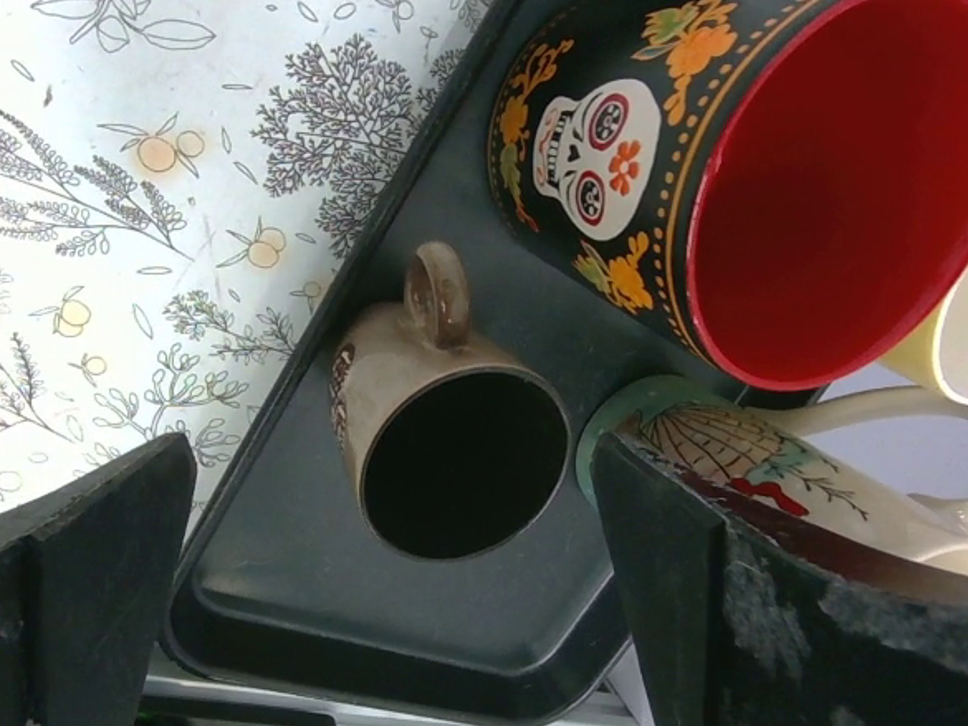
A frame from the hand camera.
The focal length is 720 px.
Query: For the longest reach from an image edge to the cream mug at pixel 737,445, should the arm enter from the left or right edge?
Result: Left.
Query: Seen from the camera, in which direction would pushing the cream mug at pixel 737,445 sideways first bring it nearer to the handle at pixel 439,301: left or right?
Result: Left.
